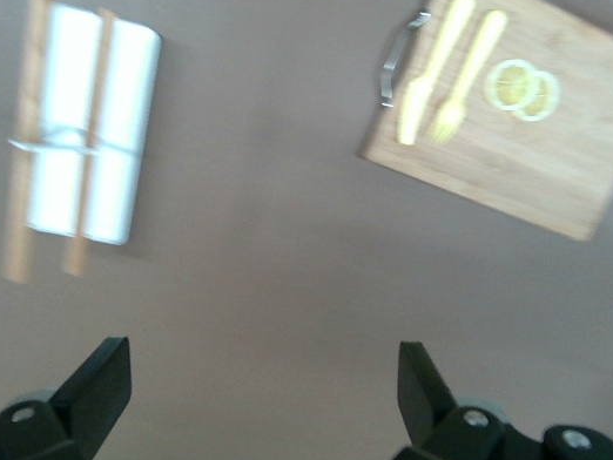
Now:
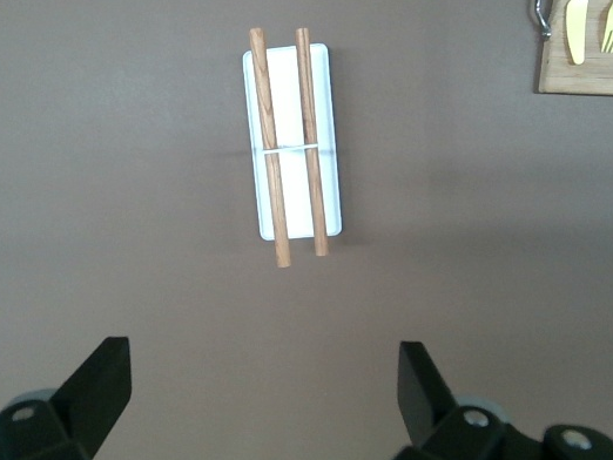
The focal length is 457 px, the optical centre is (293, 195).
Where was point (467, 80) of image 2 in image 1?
[299, 122]
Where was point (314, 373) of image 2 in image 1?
[55, 379]
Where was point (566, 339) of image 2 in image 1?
[320, 393]
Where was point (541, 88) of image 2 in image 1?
[365, 155]
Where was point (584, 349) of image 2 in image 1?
[333, 404]
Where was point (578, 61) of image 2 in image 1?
[406, 141]
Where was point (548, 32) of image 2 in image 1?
[389, 103]
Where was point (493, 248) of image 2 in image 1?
[277, 295]
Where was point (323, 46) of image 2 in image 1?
[154, 33]
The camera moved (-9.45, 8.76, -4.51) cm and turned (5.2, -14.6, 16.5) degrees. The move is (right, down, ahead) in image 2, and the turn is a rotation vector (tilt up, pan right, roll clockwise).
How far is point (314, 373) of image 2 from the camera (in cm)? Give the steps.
Match in image 1: (55, 379)
Lens distortion: small
Corrected for the turn = (55, 379) rotated by (-5.2, 14.6, -16.5) degrees = (243, 455)
Shift in y = 455 - 373 = 82 px
Pixels from centre = 455 - 195 = 260 px
Depth = (focal length * move down - pixels from centre * move ahead) / shift = (457 * 8.76 - 260 * (-4.51)) / 82 = (4003.32 - (-1172.6)) / 82 = 5175.92 / 82 = 63.1 cm
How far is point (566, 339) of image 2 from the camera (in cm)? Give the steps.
Match in image 1: (320, 393)
Lens distortion: small
Corrected for the turn = (320, 393) rotated by (-5.2, 14.6, -16.5) degrees = (514, 424)
Shift in y = 424 - 339 = 85 px
Pixels from centre = 424 - 195 = 229 px
Depth = (focal length * move down - pixels from centre * move ahead) / shift = (457 * 8.76 - 229 * (-4.51)) / 85 = (4003.32 - (-1032.79)) / 85 = 5036.11 / 85 = 59.2 cm
